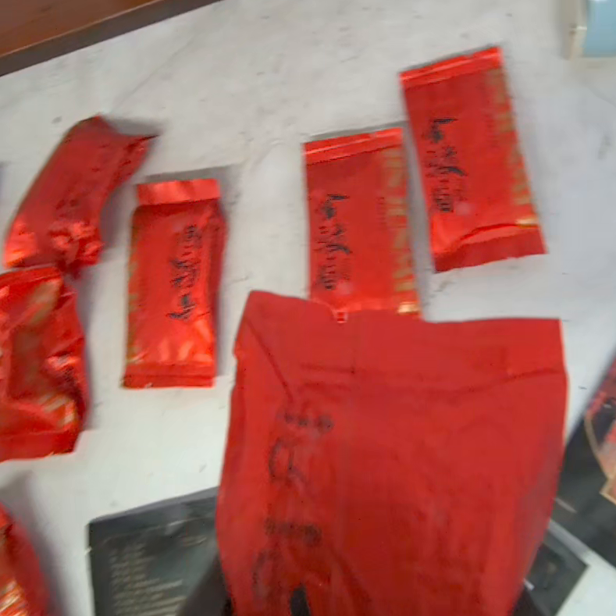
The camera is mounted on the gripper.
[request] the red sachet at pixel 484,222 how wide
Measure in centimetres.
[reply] roughly 4.8 centimetres
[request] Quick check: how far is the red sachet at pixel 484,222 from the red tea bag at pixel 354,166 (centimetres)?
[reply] roughly 7.2 centimetres
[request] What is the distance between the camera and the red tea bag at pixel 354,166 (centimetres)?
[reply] roughly 27.7 centimetres
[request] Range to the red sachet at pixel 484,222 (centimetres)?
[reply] roughly 25.6 centimetres
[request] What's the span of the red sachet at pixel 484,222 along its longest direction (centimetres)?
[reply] roughly 10.4 centimetres
